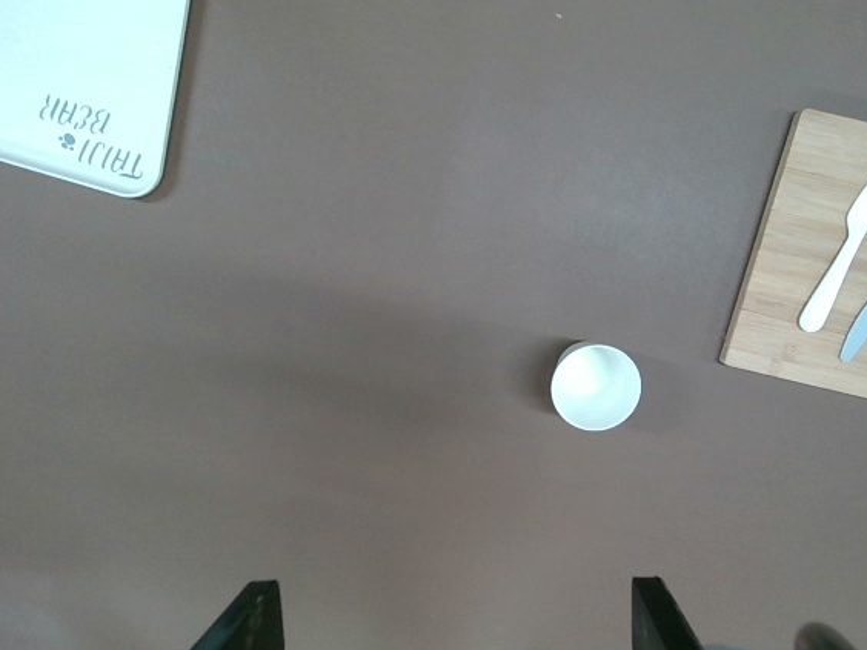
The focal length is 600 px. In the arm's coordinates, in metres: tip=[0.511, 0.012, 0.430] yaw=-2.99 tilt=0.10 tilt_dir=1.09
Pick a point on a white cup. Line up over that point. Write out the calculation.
White cup: at (595, 388)
Spot straight below the gripper: (504, 346)
Gap right in the picture ≈ 0.089 m
Gap up in the picture ≈ -0.040 m
Picture right, in the arm's axes = (cos(yaw), sin(yaw)) = (cos(-2.99), sin(-2.99)) = (-0.989, -0.151)
Picture up, in the arm's axes = (-sin(yaw), cos(yaw)) = (0.151, -0.989)
Move = gap right · picture right + gap up · picture up = 0.089 · (-0.989, -0.151) + (-0.040) · (0.151, -0.989) = (-0.094, 0.026) m
New position = tip + move = (0.511, 0.012) + (-0.094, 0.026) = (0.417, 0.038) m
Length of the move = √((-0.094)² + 0.026²) = 0.098 m
Lined up before moving (within 0.02 m)? 0.098 ≥ 0.02, so no
